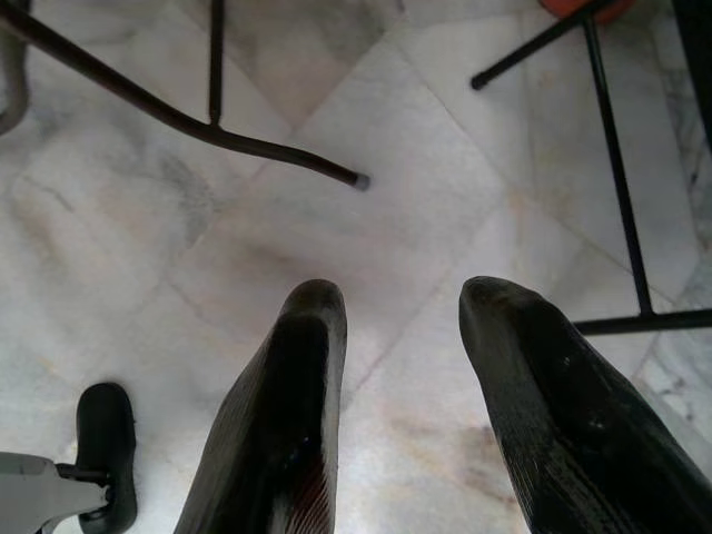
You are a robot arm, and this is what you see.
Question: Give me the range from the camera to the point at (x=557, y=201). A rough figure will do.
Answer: 0.72 metres.

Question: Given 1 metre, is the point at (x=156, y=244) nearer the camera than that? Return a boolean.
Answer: True

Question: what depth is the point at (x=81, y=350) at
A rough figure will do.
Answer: 0.63 metres.

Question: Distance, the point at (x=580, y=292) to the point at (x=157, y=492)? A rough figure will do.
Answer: 0.68 metres.

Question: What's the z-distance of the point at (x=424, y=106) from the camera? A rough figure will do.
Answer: 0.73 metres.

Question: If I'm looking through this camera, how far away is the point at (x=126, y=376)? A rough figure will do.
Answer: 0.63 metres.

